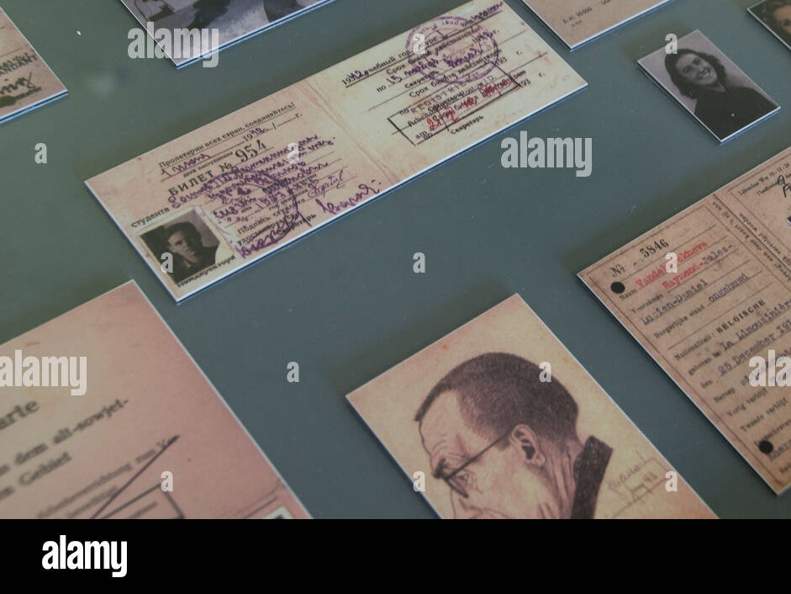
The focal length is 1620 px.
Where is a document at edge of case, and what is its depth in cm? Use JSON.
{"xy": [331, 141], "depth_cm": 61.0}
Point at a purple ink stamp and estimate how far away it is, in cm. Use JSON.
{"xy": [452, 50], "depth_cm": 64.3}
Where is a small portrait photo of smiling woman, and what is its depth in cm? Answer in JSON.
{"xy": [709, 86], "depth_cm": 65.3}
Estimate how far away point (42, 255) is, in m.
0.576
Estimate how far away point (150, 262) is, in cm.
57.5
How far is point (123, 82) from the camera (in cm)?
62.0
